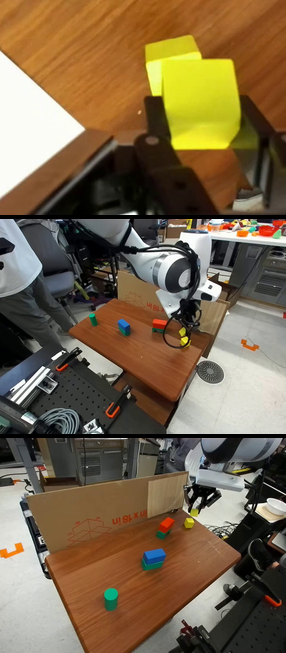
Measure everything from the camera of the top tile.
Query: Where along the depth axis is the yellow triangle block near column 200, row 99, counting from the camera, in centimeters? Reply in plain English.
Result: From where the picture was taken, the yellow triangle block near column 200, row 99 is about 15.9 centimeters away.
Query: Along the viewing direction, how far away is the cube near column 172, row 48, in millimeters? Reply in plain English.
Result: The distance between the lens and the cube near column 172, row 48 is 215 millimeters.
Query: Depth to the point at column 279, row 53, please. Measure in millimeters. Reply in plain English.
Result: In camera coordinates, the point at column 279, row 53 has a depth of 241 millimeters.
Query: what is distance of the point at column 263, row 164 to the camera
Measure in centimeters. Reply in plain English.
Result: The estimated depth of the point at column 263, row 164 from the camera is 12.6 centimeters.
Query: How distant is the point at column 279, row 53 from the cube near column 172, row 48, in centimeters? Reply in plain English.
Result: The distance of the cube near column 172, row 48 from the point at column 279, row 53 is about 7.2 centimeters.
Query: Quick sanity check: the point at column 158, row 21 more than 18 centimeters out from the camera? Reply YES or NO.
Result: YES.
